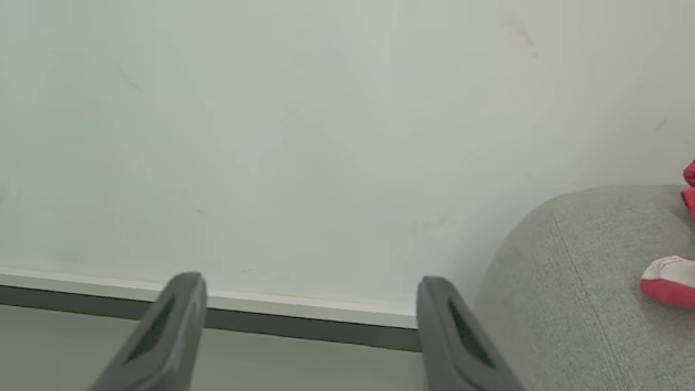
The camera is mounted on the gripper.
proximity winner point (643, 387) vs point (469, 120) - point (643, 387)
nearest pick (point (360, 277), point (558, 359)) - point (558, 359)
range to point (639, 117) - 58 centimeters
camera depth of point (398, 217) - 66 centimeters
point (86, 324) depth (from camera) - 76 centimeters
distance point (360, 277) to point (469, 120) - 25 centimeters
